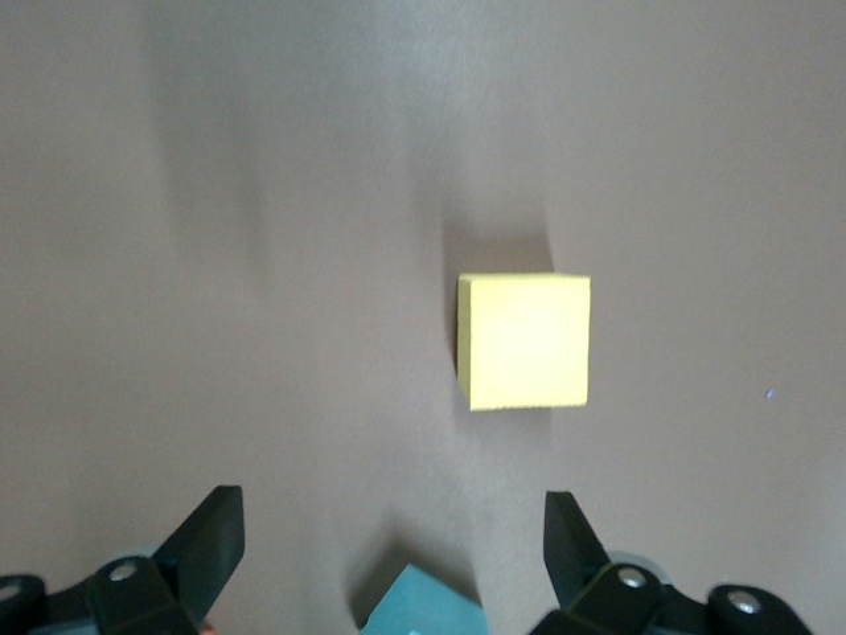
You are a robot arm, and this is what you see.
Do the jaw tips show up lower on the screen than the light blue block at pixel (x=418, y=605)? no
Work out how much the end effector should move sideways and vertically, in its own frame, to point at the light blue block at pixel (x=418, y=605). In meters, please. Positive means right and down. 0.005, 0.115
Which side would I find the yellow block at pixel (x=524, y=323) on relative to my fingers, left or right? right
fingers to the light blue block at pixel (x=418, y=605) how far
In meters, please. 0.169
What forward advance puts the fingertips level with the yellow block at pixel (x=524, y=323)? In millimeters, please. 94
